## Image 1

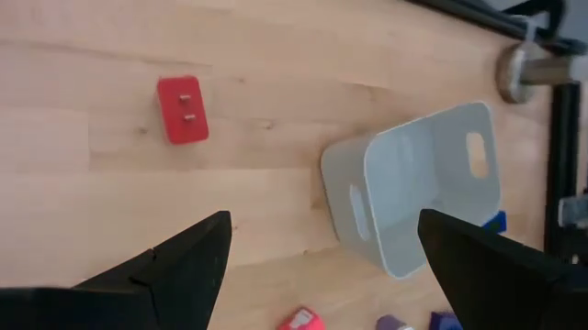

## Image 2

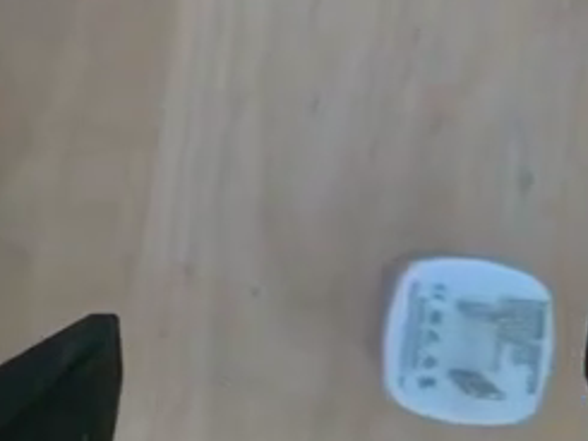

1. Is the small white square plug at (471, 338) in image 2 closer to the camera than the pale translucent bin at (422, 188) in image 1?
Yes
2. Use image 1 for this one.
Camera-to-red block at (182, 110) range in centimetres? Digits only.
19.8
